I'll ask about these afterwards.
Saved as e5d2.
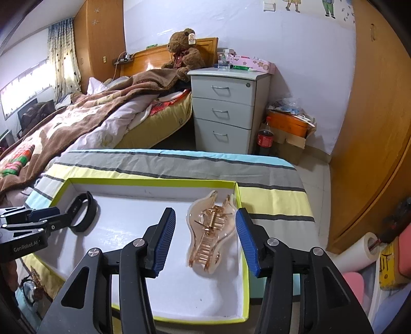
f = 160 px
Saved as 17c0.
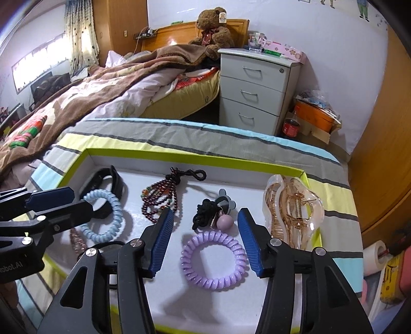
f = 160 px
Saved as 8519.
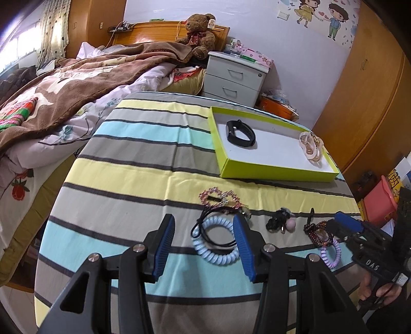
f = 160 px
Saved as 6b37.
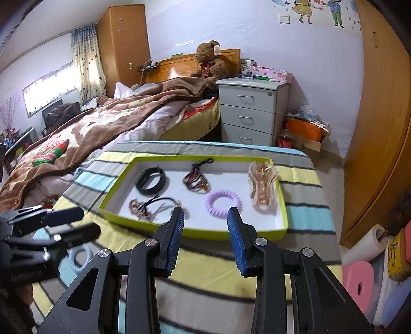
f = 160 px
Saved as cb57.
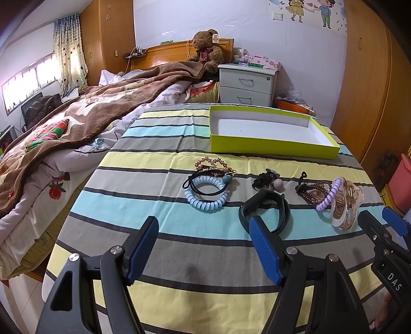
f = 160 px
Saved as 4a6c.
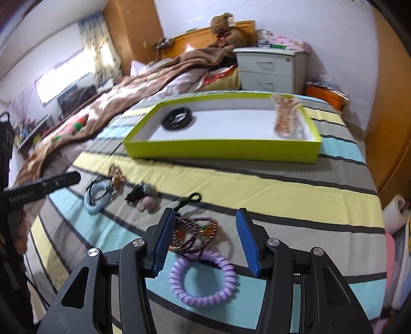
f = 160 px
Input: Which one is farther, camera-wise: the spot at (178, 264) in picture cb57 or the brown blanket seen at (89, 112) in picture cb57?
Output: the brown blanket seen at (89, 112) in picture cb57
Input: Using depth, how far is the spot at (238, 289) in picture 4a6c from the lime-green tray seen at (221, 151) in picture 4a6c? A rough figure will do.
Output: about 15 cm
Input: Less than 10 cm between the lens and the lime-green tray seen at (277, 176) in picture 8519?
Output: no
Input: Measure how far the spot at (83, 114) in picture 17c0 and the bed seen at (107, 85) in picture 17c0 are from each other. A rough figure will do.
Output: about 45 cm
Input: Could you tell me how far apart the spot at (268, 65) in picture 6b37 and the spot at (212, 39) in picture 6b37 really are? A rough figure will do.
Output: about 63 cm
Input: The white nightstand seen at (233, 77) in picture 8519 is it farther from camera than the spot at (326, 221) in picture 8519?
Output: yes
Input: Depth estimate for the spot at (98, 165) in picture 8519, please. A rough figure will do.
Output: about 18 cm
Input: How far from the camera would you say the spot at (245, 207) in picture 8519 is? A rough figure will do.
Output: about 18 cm
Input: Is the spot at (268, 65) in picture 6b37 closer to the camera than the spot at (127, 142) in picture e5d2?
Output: no
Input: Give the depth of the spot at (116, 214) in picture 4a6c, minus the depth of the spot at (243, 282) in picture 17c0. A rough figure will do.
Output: 6 cm
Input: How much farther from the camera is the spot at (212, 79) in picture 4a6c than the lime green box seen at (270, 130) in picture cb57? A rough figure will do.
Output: 55 cm
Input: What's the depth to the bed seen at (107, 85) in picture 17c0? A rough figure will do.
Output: about 73 cm
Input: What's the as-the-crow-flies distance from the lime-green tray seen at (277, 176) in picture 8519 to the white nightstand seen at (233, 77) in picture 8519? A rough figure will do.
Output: about 91 cm
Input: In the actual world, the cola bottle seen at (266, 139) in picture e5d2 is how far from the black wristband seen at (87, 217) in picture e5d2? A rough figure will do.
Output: about 95 cm
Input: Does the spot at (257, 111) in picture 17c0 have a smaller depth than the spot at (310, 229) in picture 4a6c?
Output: no
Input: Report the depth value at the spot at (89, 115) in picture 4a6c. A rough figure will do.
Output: about 76 cm
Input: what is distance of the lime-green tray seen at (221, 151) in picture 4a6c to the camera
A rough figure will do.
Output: about 19 cm
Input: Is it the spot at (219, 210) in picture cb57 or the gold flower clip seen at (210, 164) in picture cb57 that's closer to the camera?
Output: the spot at (219, 210) in picture cb57
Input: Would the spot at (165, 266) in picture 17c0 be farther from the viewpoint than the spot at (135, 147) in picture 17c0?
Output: no
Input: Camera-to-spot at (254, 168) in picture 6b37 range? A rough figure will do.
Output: about 24 cm
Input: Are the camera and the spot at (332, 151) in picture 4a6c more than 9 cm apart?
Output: yes
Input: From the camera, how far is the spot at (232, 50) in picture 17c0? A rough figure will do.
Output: about 65 cm
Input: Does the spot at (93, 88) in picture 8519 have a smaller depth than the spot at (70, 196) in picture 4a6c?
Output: no
